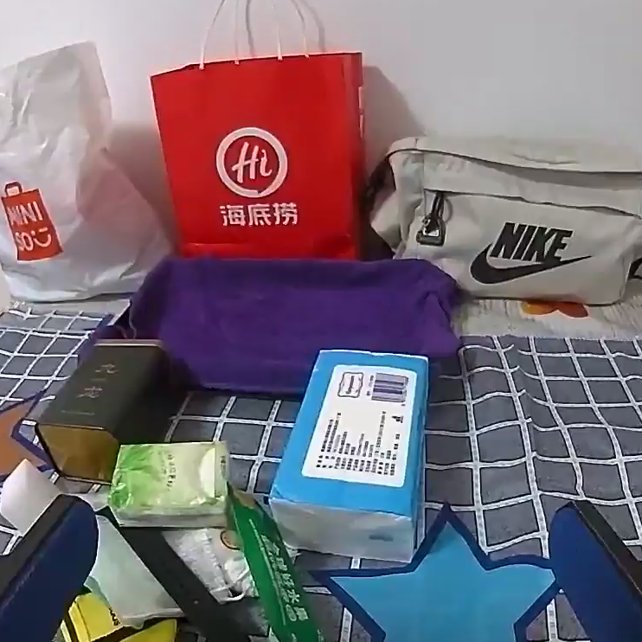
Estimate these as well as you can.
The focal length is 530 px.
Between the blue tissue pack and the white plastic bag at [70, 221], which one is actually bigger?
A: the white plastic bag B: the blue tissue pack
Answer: A
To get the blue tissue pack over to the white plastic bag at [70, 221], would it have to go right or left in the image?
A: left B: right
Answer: A
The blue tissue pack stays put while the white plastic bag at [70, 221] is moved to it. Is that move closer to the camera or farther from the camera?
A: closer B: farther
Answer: A
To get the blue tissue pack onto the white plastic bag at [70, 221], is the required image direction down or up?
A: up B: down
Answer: A
